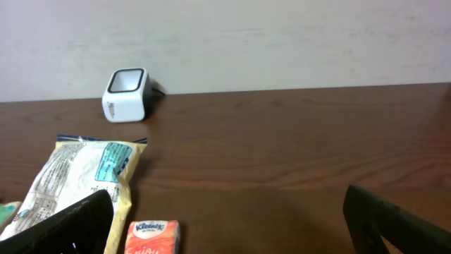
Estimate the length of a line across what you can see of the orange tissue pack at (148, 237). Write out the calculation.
Real span ≈ 5.2 cm
Endpoints: (127, 237), (179, 237)
Span in the image = 179 − 127 = 52 px
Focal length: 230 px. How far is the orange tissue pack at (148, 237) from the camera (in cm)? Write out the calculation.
Distance from the camera = focal length × real span ÷ span in the image = 230 × 5.2 ÷ 52 = 23.0 cm
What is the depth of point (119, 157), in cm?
30.0
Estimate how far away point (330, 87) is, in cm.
59.6
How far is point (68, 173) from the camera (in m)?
0.276
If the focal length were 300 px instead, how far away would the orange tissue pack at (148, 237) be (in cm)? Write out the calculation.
Distance from the camera = focal length × real span ÷ span in the image = 300 × 5.2 ÷ 52 = 30.0 cm
